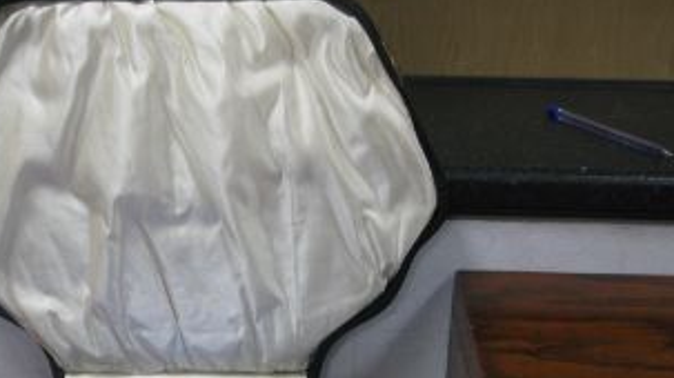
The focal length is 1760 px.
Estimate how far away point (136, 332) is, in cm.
167.5
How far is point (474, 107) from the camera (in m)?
1.86
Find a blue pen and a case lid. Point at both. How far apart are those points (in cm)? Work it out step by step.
Blue pen: at (608, 132), depth: about 176.2 cm
Case lid: at (176, 176), depth: about 160.8 cm
Offset across the image: about 43.1 cm
Depth offset = 176.2 - 160.8 = 15.4 cm
Distance = sqrt(offset across the image^2 + depth offset^2) = sqrt(43.1^2 + 15.4^2) = 45.8 cm
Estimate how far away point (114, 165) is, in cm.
159.8
